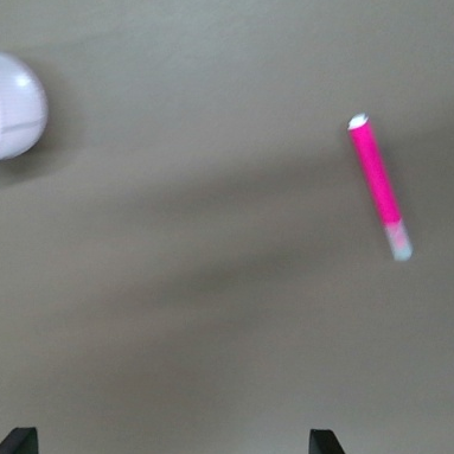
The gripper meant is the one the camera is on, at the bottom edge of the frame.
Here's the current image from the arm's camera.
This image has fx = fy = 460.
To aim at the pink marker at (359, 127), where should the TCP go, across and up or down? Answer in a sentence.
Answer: Adjust 5.3 inches to the right and 6.1 inches up.
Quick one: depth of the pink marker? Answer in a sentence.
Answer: I'd say 14.5 inches.
